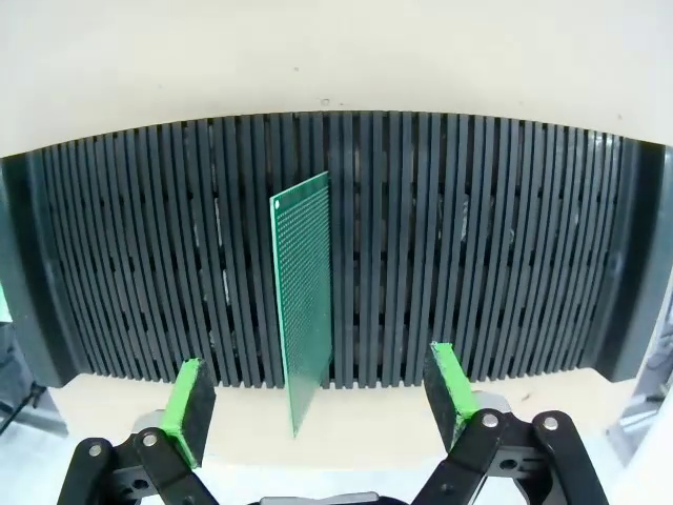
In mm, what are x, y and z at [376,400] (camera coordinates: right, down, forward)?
(29, 102, 269)

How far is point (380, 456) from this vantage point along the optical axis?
0.30 meters

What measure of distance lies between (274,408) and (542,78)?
0.981 ft

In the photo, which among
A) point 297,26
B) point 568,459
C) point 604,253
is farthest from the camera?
point 604,253

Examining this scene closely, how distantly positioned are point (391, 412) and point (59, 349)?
0.855ft

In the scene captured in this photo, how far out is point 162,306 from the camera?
0.24 meters

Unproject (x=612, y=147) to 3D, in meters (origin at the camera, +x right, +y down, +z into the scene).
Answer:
(0.177, -0.074, 0.194)

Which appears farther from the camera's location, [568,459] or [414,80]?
[414,80]

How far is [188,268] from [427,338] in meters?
0.16

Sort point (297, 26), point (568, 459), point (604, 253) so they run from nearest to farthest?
point (568, 459), point (297, 26), point (604, 253)

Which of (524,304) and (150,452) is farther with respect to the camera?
(524,304)

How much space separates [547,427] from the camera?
0.09 metres

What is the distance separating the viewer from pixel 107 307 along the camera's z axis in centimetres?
23.4

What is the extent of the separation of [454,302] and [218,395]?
183mm

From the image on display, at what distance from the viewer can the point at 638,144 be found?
18.9 centimetres

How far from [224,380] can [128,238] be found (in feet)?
0.39

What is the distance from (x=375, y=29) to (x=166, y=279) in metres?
0.20

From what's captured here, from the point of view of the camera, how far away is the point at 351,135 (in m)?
0.20

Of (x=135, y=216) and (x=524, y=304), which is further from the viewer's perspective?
(x=524, y=304)

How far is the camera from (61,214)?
208mm

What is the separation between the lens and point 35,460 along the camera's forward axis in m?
1.04

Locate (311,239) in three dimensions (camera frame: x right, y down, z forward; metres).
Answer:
(-0.013, -0.011, 0.187)

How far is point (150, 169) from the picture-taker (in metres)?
0.20
